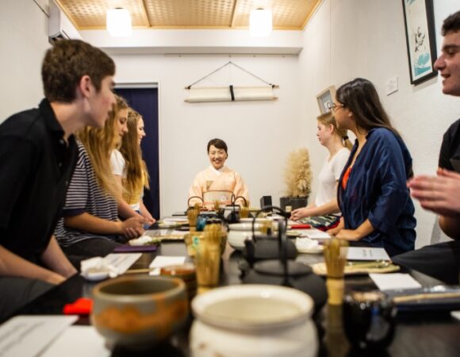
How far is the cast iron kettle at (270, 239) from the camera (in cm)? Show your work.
Opposite edges: (271, 206), (271, 259)
True size ≈ 13.3 cm
Size in pixels = 259 - 206 = 53 px
Focal length ≈ 380 px
Distance = focal length · true size / size in pixels = 380 · 13.3 / 53 = 95.4 cm
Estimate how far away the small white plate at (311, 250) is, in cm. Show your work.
Opposite edges: (297, 250), (323, 249)
True size ≈ 8.8 cm
Size in pixels = √((323 - 297)² + (250 - 249)²) = 26 px
Distance = focal length · true size / size in pixels = 380 · 8.8 / 26 = 128.6 cm
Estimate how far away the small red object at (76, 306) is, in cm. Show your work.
Opposite edges: (64, 306), (92, 307)
True size ≈ 5.4 cm
Size in pixels = √((92 - 64)² + (307 - 306)²) = 28 px
Distance = focal length · true size / size in pixels = 380 · 5.4 / 28 = 73.3 cm
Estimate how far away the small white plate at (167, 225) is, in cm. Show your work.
Opposite edges: (158, 225), (180, 225)
True size ≈ 12.5 cm
Size in pixels = 180 - 158 = 22 px
Distance = focal length · true size / size in pixels = 380 · 12.5 / 22 = 215.9 cm
